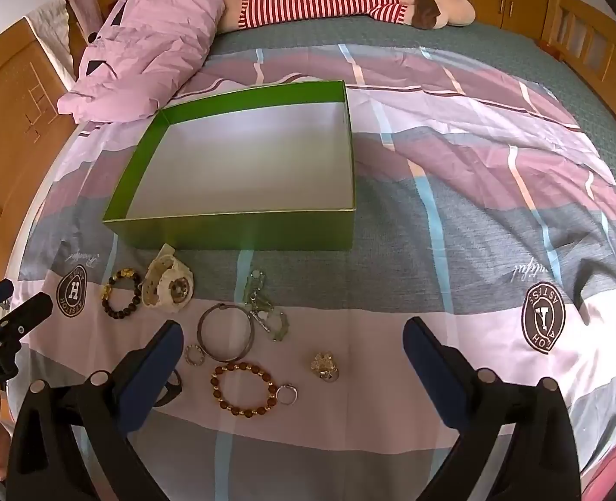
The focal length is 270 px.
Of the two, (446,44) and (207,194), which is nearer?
(207,194)

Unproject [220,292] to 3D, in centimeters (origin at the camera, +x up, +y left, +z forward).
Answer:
(-4.4, 8.9, 25.9)

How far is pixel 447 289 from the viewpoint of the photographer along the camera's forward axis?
233mm

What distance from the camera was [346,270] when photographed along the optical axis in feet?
0.838

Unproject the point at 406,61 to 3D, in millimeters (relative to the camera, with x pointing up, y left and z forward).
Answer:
(397, -214, 428)

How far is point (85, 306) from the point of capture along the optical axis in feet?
0.870

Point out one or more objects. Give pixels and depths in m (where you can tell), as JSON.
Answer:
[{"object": "empty green box", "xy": [234, 233], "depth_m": 0.241}, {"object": "white watch", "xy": [168, 289], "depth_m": 0.231}, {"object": "metal bangle", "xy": [225, 338]}, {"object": "patchwork sheet", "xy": [491, 223], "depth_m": 0.233}, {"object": "gold brooch", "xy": [325, 366], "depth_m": 0.217}, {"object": "brown bead bracelet", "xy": [243, 389]}]

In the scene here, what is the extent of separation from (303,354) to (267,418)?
0.070 meters

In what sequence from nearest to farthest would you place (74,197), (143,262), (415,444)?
1. (415,444)
2. (143,262)
3. (74,197)

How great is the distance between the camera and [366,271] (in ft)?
0.828

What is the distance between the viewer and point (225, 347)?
234 mm

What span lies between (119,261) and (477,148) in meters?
0.515

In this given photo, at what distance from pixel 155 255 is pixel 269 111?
9.68 inches

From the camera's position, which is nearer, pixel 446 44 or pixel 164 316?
pixel 164 316

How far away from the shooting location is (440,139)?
0.301m

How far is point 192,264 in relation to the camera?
0.277 metres

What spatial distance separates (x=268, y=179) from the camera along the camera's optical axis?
31.5 cm

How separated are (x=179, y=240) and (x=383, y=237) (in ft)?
0.708
